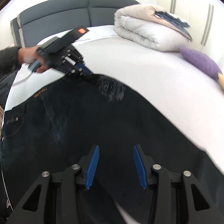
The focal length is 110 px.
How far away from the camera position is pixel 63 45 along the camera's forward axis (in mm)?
191

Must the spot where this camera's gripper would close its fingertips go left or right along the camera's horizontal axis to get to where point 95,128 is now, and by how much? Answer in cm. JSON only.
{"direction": "left", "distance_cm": 4.2}

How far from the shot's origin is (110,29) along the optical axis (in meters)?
0.969

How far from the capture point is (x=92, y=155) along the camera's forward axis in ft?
0.313

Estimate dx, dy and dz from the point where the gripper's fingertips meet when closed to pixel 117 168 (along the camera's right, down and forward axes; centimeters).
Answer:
(0.4, 5.5, 4.1)

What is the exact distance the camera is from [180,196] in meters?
0.045

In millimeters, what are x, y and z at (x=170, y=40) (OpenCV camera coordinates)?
(470, -595, 612)

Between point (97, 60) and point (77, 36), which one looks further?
point (97, 60)

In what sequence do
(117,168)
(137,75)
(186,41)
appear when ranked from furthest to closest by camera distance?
(186,41) > (137,75) > (117,168)

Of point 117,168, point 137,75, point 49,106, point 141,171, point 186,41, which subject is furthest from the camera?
point 186,41

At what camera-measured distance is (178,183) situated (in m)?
0.055

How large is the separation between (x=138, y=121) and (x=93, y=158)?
0.173 m

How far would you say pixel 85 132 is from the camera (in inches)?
8.58

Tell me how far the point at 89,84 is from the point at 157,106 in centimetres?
22.1

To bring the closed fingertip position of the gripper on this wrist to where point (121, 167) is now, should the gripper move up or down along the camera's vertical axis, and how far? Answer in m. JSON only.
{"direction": "down", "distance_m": 0.054}

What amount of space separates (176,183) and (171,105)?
11.53 inches

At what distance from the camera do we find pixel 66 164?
0.171 meters

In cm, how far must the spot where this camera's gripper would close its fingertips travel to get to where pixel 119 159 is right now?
6.8

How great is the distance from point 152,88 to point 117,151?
26.3 centimetres

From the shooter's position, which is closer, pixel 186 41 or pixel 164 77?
pixel 164 77

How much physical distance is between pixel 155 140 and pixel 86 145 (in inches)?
5.72

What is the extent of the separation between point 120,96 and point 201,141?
0.915ft

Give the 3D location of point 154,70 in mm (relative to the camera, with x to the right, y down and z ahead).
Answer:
(196, -199, 439)

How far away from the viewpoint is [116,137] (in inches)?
8.35

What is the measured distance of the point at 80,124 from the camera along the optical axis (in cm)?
23.3

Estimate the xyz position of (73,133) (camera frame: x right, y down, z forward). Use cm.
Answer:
(-8.4, 4.5, 21.8)

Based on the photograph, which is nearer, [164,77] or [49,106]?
[49,106]
